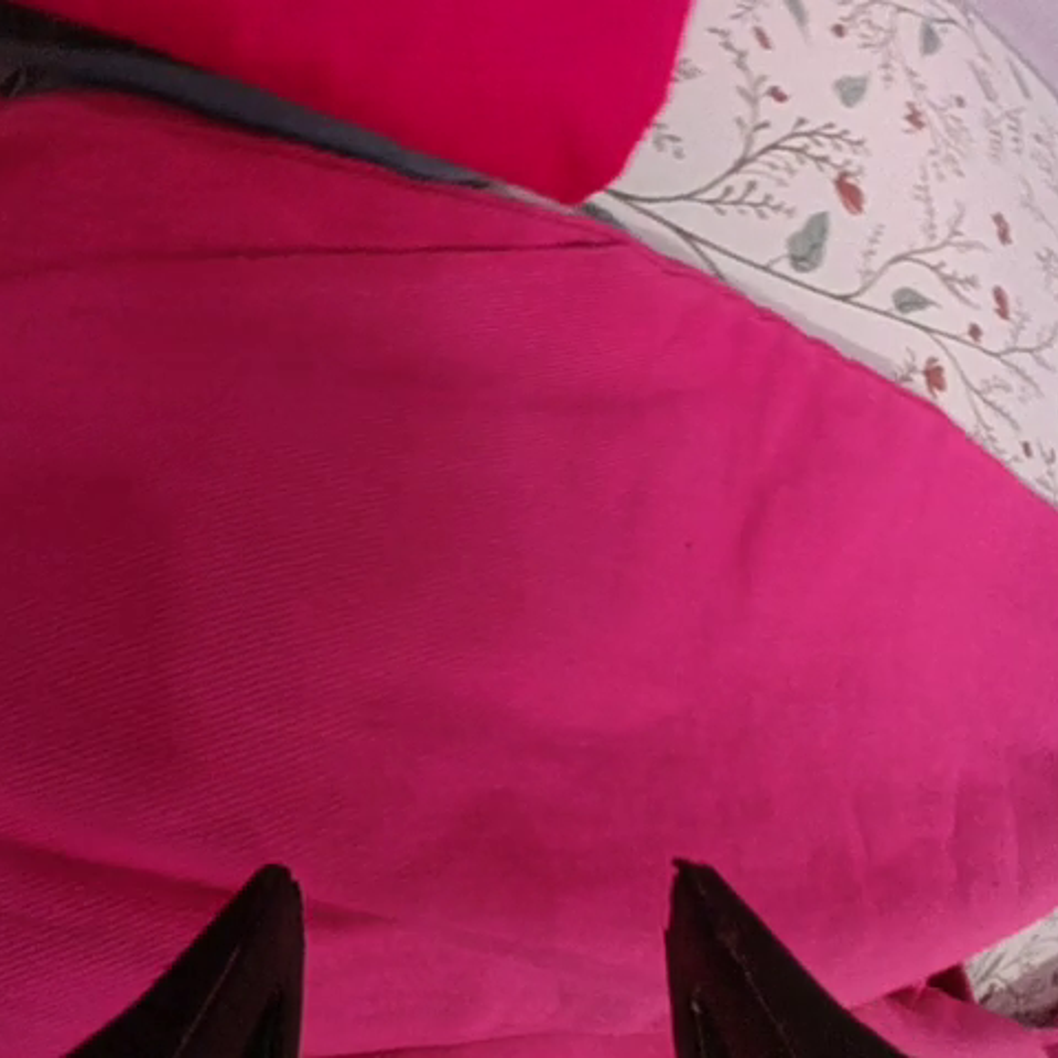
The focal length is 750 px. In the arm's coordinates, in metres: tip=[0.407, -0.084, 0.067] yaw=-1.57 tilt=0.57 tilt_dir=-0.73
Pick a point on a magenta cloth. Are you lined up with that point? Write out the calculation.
Magenta cloth: at (360, 527)
Going straight down, the gripper lands at: (381, 773)
Error right in the picture ≈ -0.001 m
Error up in the picture ≈ 0.048 m
Picture right, in the arm's axes = (cos(yaw), sin(yaw)) = (cos(-1.57), sin(-1.57)) = (0.001, -1.000)
Picture up, in the arm's axes = (-sin(yaw), cos(yaw)) = (1.000, 0.001)
Move = error right * picture right + error up * picture up = -0.001 * (0.001, -1.000) + 0.048 * (1.000, 0.001) = (0.048, 0.001) m
New position = tip + move = (0.407, -0.084) + (0.048, 0.001) = (0.455, -0.083) m
Distance to move = sqrt(0.048^2 + 0.001^2) = 0.048 m
Lined up (within 0.02 m)? 0.048 >= 0.02, so no
